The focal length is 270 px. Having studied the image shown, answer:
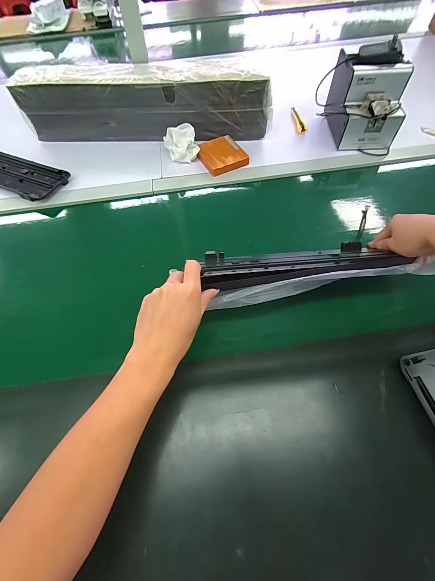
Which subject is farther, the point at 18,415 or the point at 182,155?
the point at 182,155

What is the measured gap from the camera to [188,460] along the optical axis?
34.1 centimetres

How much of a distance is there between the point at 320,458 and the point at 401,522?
9.9 centimetres

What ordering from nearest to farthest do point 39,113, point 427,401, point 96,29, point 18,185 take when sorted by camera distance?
point 427,401, point 18,185, point 39,113, point 96,29

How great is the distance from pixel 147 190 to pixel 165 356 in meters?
0.450

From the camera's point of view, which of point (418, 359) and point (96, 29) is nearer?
point (418, 359)

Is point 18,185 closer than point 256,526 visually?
No

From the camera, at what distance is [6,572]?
0.201 metres

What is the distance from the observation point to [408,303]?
47.4 cm

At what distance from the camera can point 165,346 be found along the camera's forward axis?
30.9 centimetres

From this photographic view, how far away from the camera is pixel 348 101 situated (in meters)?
0.615

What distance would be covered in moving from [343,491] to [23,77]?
100.2 cm

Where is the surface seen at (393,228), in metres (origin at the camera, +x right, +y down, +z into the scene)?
(0.268, -0.094, 0.411)

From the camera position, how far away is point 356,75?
0.581 meters

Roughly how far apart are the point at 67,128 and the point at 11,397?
0.670 metres

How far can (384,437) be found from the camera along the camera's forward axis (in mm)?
338

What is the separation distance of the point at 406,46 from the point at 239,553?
5.396ft

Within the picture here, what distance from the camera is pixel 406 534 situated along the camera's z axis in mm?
295

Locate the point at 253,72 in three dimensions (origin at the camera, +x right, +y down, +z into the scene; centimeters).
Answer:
(8.0, -48.1, 59.7)

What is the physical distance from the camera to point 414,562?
28.3 cm

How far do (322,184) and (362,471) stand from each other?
71.6cm

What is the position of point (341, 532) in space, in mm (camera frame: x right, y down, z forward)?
(134, 263, 293)

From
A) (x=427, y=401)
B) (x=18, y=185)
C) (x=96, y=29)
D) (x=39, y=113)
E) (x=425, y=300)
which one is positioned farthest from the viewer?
(x=96, y=29)
